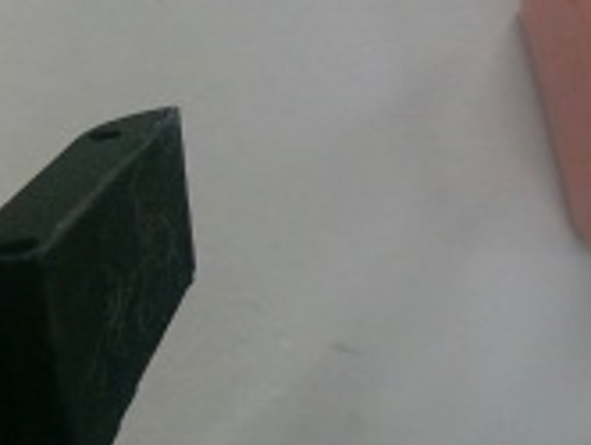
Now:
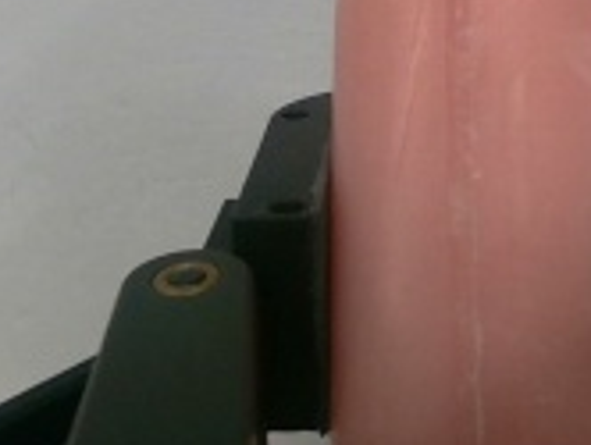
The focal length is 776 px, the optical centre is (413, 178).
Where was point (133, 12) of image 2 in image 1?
out of view
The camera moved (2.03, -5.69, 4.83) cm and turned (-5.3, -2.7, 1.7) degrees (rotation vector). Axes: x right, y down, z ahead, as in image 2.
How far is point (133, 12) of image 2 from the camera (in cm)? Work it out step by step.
Match in image 1: out of view, so can't triangulate
Depth by eye ≈ 16.5 cm
